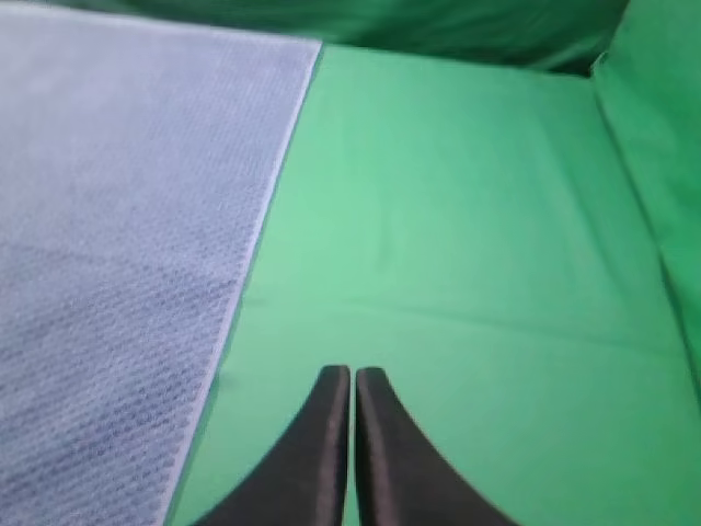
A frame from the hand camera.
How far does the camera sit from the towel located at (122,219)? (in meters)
approximately 0.513m

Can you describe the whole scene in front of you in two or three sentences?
I see a flat green surface with visible creases, and more green material along the back and right side. A bluish-grey, textured cloth like a towel lies across the left part of it. The dark tips of my gripper show at the bottom, and they aren't holding anything I can see.

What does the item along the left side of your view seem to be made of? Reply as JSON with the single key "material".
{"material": "fabric"}

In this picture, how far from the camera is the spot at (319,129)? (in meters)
approximately 0.595m

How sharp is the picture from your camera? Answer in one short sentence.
It's rather soft and slightly blurry.

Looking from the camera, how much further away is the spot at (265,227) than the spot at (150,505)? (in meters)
approximately 0.138m

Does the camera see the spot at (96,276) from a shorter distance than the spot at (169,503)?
no

